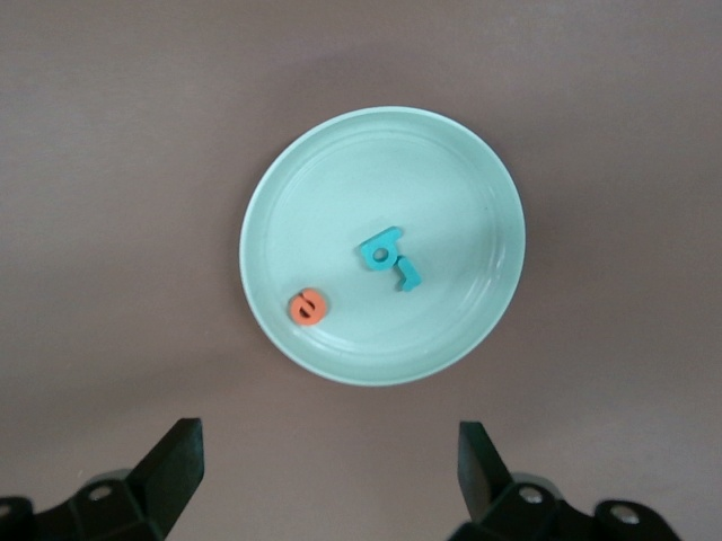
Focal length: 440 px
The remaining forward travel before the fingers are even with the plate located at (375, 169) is 151 millimetres.
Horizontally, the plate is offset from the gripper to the right.
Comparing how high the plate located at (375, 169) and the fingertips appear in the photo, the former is higher.
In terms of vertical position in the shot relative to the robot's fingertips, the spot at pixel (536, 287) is further up.
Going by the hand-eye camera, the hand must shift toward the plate up.
